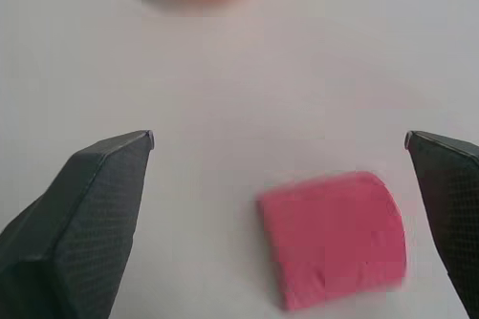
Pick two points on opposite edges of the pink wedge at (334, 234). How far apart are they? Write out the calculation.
Actual size ≈ 4.3 cm
Edge pixels: (321, 177), (348, 295)
Apparent size = √((348 - 321)² + (295 - 177)²) = 121 px
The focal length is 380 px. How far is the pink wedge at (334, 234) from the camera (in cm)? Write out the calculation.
Depth = focal length × actual size / apparent size = 380 × 4.3 / 121 = 13.5 cm
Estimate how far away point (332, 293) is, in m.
0.128
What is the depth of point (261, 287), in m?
0.140
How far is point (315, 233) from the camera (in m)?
0.136
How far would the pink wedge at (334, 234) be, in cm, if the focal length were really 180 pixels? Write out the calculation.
Depth = focal length × actual size / apparent size = 180 × 4.3 / 121 = 6.4 cm
